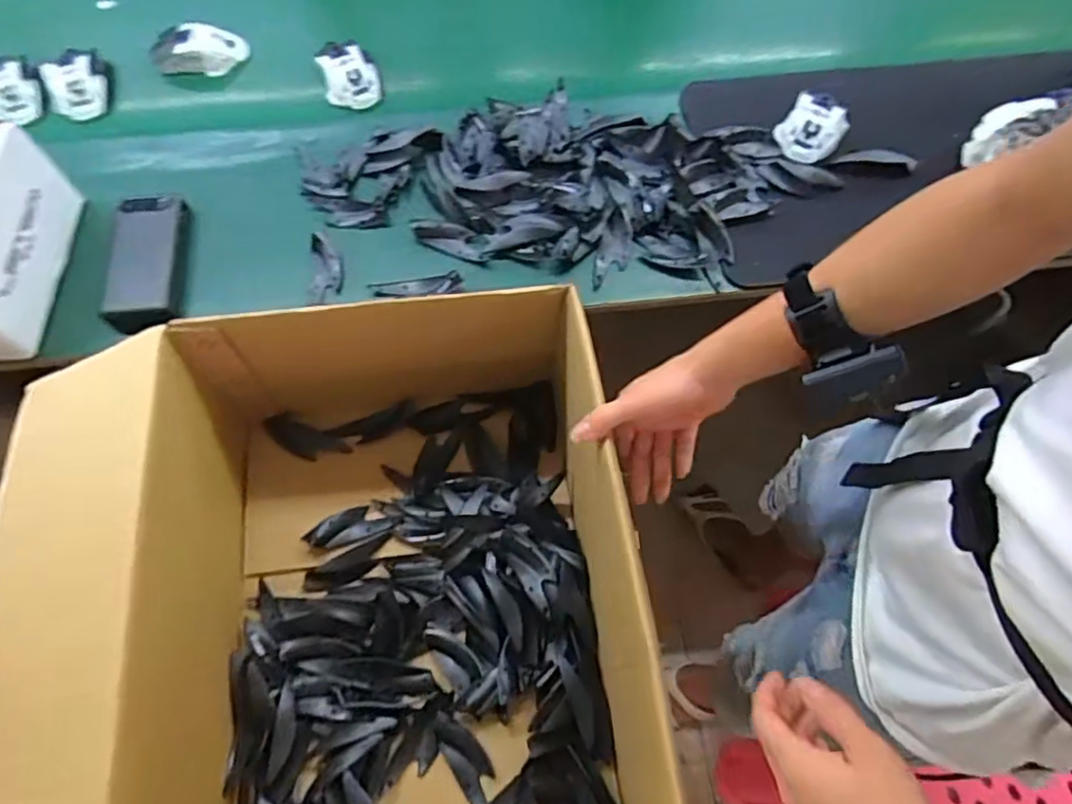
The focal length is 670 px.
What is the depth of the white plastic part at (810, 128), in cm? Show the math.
Endpoints: (833, 98), (788, 158)
True size: about 8.9 cm
Size in pixels = sqrt((833 - 788)^2 + (158 - 98)^2) = 75 px
Depth = focal length * true size / size in pixels = 670 * 8.9 / 75 = 79.5 cm
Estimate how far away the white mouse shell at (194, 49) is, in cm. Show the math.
Endpoints: (150, 48), (250, 52)
True size: about 12.9 cm
Size in pixels = sqrt((250 - 150)^2 + (52 - 48)^2) = 100 px
Depth = focal length * true size / size in pixels = 670 * 12.9 / 100 = 86.4 cm
